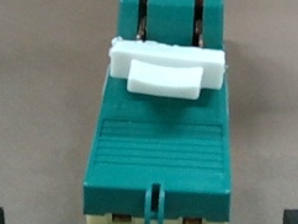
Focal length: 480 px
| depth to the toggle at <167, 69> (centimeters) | 15.5 |
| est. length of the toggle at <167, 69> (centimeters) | 3.7 |
